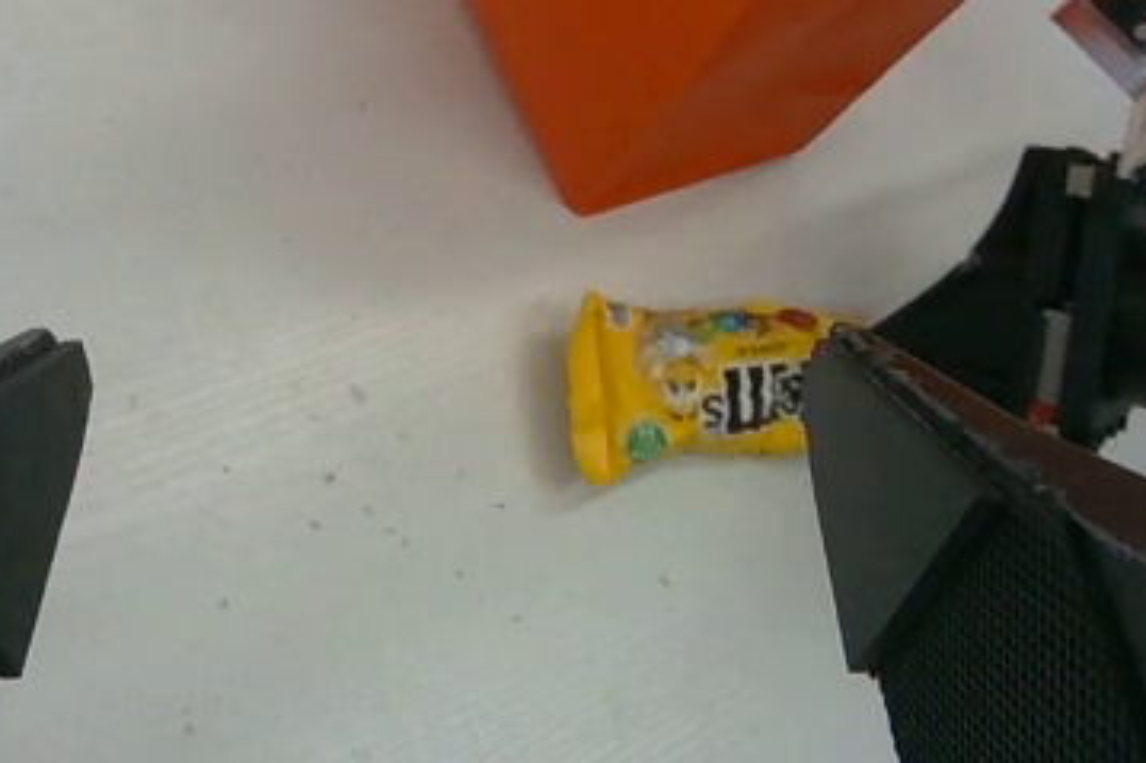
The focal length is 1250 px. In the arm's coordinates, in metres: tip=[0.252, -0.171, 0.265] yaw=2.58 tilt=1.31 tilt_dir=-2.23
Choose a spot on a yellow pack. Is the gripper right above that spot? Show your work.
Yellow pack: pixel (665, 381)
Where the gripper would land: (155, 649)
Offset right in the image ~ 0.154 m
Offset up in the image ~ 0.088 m
Image right, in the arm's axes = (cos(yaw), sin(yaw)) = (cos(2.58), sin(2.58)) = (-0.846, 0.533)
Image up, in the arm's axes = (-sin(yaw), cos(yaw)) = (-0.533, -0.846)
Move = offset right * image right + offset up * image up = 0.154 * (-0.846, 0.533) + 0.088 * (-0.533, -0.846) = (-0.177, 0.008) m
Goal = tip + move = (0.252, -0.171) + (-0.177, 0.008) = (0.075, -0.163) m
Length of the move = sqrt((-0.177)**2 + 0.008**2) = 0.177 m
Lined up (within 0.02 m)? 0.177 >= 0.02, so no
